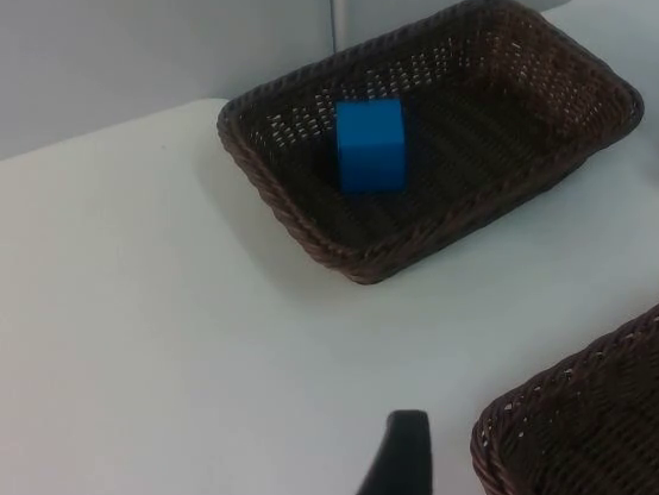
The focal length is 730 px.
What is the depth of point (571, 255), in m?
0.561
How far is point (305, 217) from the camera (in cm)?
48.9
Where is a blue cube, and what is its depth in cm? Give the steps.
Position in the image: (369, 126)
Opposite edges: (368, 101), (374, 190)
Span in the image = sqrt((374 - 368)^2 + (190 - 101)^2) = 89 px
Actual span ≈ 6.8 cm
Distance = focal length * actual span / span in the image = 730 * 6.8 / 89 = 55.8 cm
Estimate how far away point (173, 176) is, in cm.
61.1
